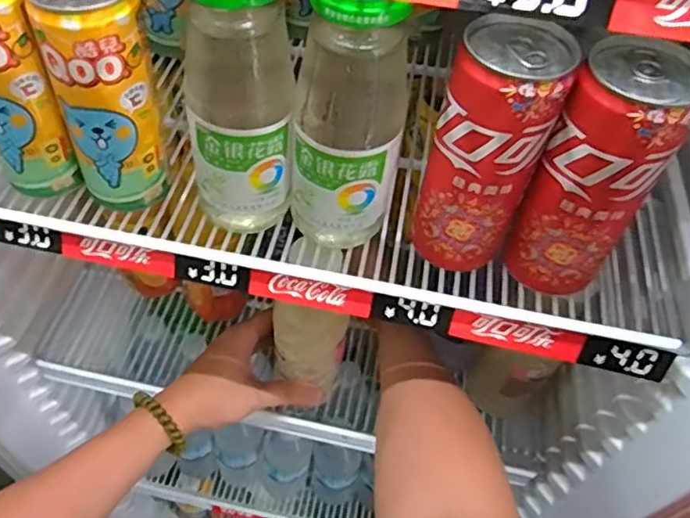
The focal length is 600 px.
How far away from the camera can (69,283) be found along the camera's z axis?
25.00 inches

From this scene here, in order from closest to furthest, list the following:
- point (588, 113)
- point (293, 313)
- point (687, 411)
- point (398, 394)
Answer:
point (588, 113) < point (687, 411) < point (398, 394) < point (293, 313)

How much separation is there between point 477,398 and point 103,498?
13.76 inches

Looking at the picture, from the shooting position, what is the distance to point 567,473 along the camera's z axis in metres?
0.536

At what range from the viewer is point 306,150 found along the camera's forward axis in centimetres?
33.5

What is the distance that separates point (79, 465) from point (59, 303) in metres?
0.227

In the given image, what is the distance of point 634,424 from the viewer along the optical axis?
429mm

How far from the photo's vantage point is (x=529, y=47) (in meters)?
0.289

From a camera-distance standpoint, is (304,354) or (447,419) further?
(304,354)

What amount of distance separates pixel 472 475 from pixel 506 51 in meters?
0.230

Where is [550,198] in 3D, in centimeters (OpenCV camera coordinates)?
(11.1, -3.3, 33.5)

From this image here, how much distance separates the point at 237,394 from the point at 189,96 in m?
0.288

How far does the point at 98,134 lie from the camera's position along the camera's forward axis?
1.115 feet

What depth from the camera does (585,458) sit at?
1.635ft

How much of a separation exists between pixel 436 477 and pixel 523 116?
0.216 metres

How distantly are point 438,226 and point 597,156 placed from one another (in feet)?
0.314

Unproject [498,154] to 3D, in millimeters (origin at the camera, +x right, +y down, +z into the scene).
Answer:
(77, -52, 308)

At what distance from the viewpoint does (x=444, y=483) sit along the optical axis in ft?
1.184

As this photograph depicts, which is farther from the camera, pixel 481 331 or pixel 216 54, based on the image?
pixel 481 331

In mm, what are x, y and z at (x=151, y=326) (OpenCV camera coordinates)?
(-247, 86, 757)

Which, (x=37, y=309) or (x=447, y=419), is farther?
(x=37, y=309)

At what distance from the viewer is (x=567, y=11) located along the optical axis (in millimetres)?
205

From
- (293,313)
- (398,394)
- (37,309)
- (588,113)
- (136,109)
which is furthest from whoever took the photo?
(37,309)
